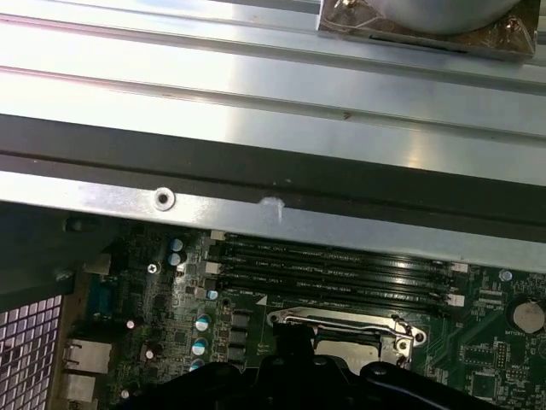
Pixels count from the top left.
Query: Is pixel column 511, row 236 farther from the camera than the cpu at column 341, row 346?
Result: No.
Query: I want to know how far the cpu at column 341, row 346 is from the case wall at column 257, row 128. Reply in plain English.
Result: Straight-line distance, the cpu at column 341, row 346 to the case wall at column 257, row 128: 157 millimetres.
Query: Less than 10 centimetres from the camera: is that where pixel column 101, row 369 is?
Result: No.
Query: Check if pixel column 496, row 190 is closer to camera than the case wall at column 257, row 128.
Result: Yes.
